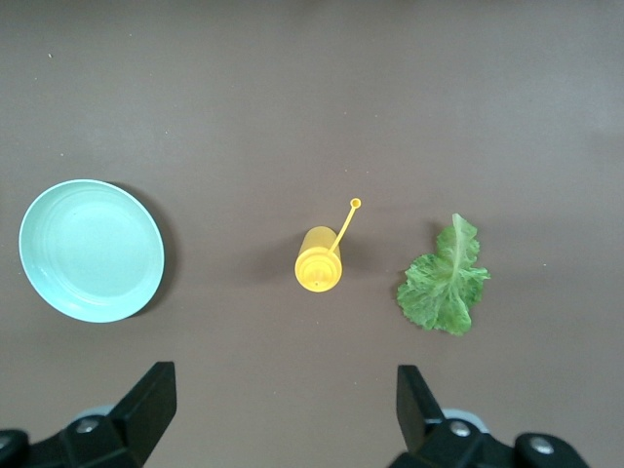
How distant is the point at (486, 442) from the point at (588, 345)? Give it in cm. 56.7 centimeters
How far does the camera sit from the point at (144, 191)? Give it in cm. 51.5 centimeters
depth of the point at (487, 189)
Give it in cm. 50.2 centimeters
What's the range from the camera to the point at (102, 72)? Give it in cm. 48.9 centimeters
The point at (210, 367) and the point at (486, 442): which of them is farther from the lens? The point at (210, 367)
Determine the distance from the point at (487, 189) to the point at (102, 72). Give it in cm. 53.0 centimeters
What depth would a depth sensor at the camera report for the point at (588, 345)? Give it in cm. 53.7 centimeters
